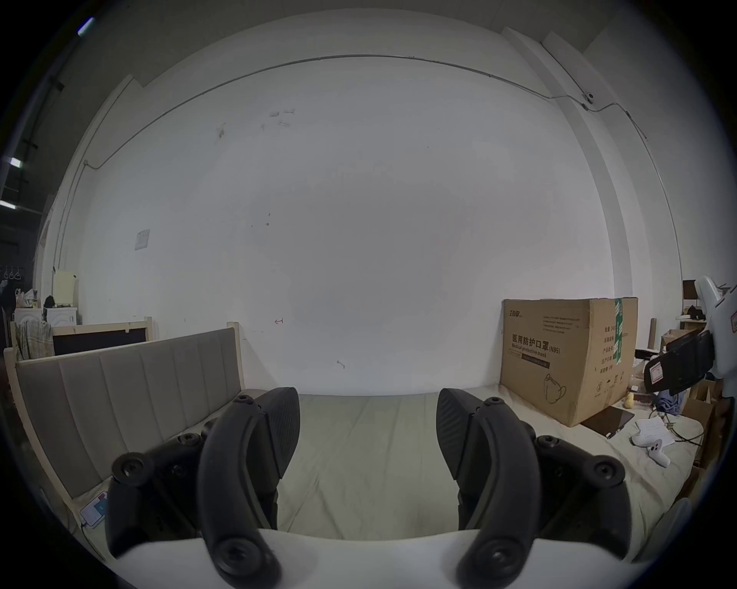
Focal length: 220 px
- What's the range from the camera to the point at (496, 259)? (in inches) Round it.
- 44 in
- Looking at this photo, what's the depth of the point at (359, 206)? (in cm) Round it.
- 112 cm
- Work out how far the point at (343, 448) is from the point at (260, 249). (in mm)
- 1055 mm
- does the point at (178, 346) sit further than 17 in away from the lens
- yes
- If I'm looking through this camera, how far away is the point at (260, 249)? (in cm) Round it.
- 111 cm
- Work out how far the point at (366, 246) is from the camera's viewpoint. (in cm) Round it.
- 112 cm
